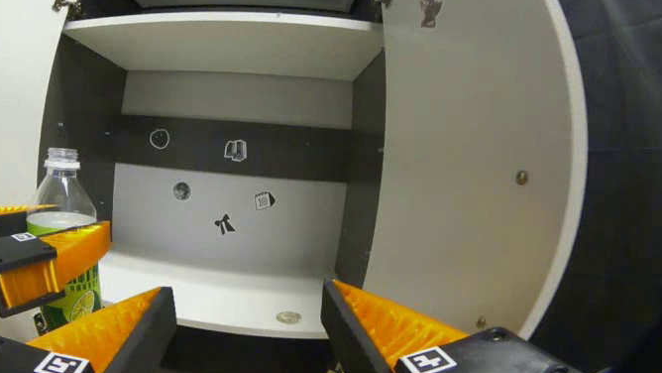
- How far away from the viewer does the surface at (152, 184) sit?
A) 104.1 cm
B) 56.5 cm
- B)
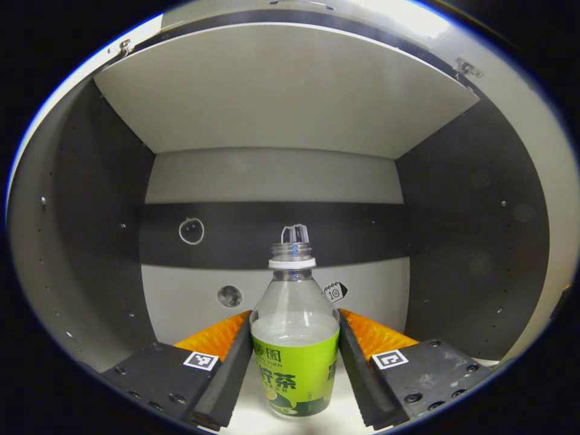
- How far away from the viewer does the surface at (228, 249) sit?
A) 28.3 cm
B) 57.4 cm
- A)
